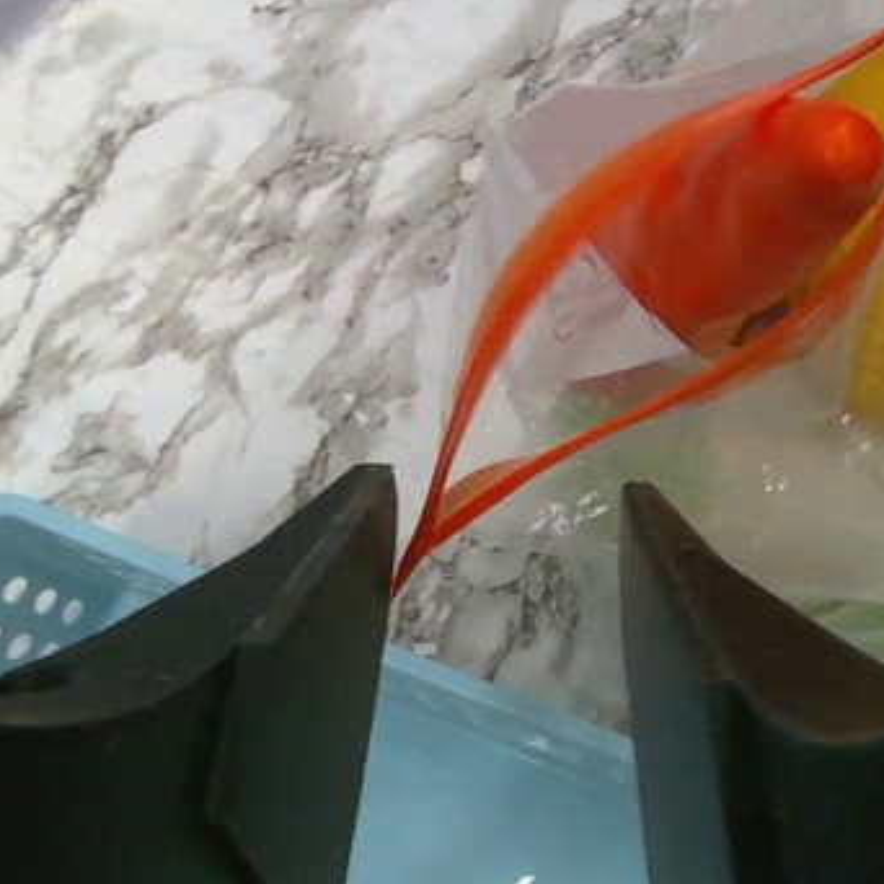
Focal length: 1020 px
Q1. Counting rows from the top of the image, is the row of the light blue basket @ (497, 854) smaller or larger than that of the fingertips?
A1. The row number is larger for the light blue basket @ (497, 854).

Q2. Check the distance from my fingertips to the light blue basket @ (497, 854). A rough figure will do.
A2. I'd put it at 20 centimetres.

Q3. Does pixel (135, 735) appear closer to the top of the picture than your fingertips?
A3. No.

